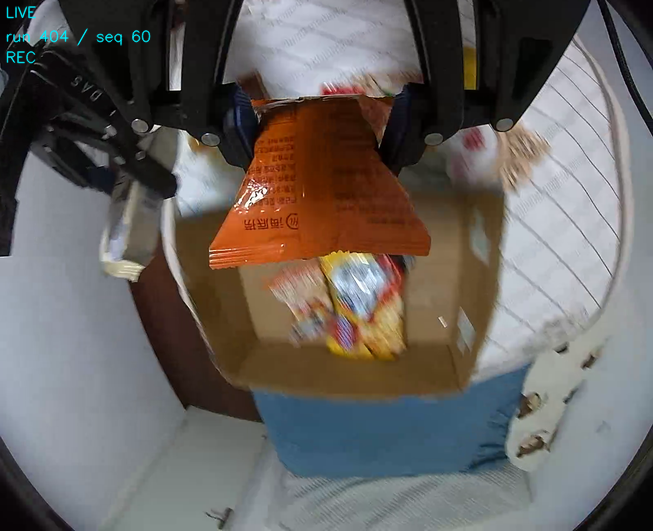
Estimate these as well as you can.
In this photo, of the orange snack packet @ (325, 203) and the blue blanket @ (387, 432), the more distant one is the blue blanket.
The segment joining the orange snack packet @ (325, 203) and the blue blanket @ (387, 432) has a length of 45.9 in.
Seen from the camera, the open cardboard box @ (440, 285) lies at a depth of 12.4 in.
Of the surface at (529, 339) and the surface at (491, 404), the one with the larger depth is the surface at (491, 404).
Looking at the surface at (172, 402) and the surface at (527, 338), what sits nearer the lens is the surface at (527, 338).
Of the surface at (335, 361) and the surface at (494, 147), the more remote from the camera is the surface at (335, 361).
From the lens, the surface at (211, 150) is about 12.3 in away.
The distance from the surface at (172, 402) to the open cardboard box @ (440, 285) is 91.0 in.
